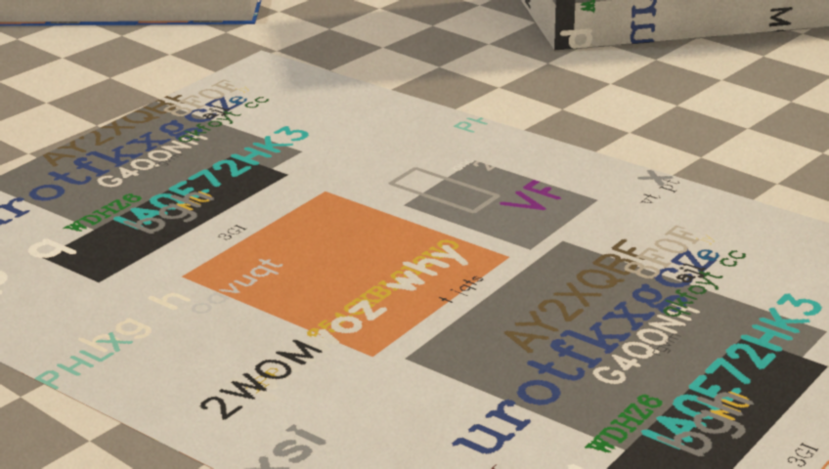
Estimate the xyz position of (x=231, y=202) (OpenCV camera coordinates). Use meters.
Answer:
(-0.061, -0.011, 0.530)

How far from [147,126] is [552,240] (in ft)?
0.545

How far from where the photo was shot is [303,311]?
0.471 m

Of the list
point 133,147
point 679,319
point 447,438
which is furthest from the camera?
point 133,147

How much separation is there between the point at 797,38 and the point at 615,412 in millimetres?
275

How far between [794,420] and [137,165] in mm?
249

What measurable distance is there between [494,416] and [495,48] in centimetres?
25.0

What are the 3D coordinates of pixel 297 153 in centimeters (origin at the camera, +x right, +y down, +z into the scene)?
(-4.1, -2.8, 56.1)

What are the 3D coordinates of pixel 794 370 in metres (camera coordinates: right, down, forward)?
(0.105, 0.038, 0.441)

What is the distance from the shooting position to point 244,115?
0.589 metres

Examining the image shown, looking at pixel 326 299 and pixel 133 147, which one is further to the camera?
pixel 133 147

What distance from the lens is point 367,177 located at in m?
0.545

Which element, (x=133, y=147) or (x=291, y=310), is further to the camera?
(x=133, y=147)

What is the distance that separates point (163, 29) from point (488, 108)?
0.507ft

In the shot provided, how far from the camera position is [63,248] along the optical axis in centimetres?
50.5

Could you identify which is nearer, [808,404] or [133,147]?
[808,404]

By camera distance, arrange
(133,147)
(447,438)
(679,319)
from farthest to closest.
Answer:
(133,147), (679,319), (447,438)

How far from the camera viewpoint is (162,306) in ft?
1.556

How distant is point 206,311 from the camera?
47.2cm

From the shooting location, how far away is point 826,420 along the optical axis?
0.420 m

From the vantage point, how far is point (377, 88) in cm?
60.9

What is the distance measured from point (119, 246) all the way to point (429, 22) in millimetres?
210

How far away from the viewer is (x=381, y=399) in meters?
0.432
